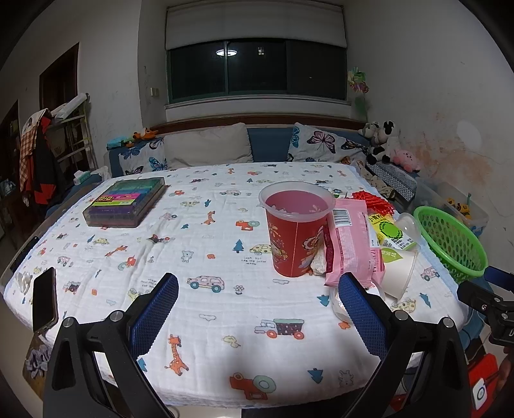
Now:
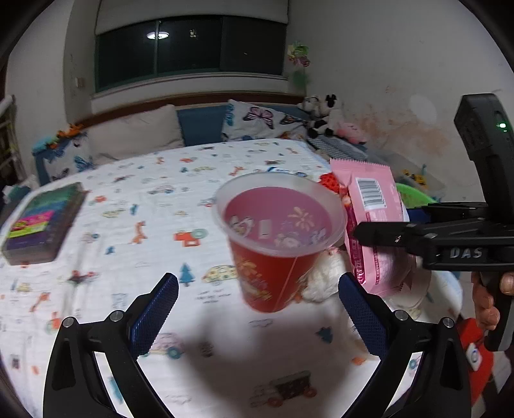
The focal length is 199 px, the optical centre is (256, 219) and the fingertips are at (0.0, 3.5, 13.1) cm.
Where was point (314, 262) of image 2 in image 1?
[313, 233]
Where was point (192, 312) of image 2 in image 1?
[236, 267]
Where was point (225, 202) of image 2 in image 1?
[269, 195]
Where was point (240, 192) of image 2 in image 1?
[279, 192]
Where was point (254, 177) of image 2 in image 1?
[294, 183]
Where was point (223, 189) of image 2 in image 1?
[269, 187]
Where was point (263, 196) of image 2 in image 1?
[294, 196]
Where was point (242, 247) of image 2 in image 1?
[271, 215]
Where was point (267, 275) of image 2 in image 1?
[283, 236]
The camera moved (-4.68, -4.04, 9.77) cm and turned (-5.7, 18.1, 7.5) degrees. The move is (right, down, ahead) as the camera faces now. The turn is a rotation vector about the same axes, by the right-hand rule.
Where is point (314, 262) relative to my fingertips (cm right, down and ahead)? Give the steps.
Same point in image 1: (313, 233)
Lens distortion: small
Corrected for the turn = (313, 233) rotated by (5.7, -18.1, -7.5) degrees = (249, 210)
Parallax in x = 249 - 314 = -65 px
Pixels from centre = 249 - 256 = -7 px
Depth = (focal length * move right - pixels from centre * move ahead) / parallax = (199 * (-4.68) - (-7) * 9.77) / (-65) = (-931.32 - (-68.39)) / (-65) = -862.93 / (-65) = 13.3 cm
Right of the camera ≈ 4.1 cm
Down from the camera ≈ 3.1 cm
From the fingertips = (right, down, depth) - fingertips = (4.1, 3.1, 13.3) - (0.0, 3.5, 13.1) = (4.1, -0.4, 0.2) cm
Between the fingers? maybe
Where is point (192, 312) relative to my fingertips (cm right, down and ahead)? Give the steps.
Same point in image 1: (236, 267)
Lens distortion: too large to triangulate
Depth by eye ≈ 17.7 cm
Right of the camera ≈ -6.4 cm
Down from the camera ≈ 9.4 cm
From the fingertips = (right, down, depth) - fingertips = (-6.4, 9.4, 17.7) - (0.0, 3.5, 13.1) = (-6.4, 5.9, 4.6) cm
Between the fingers? no
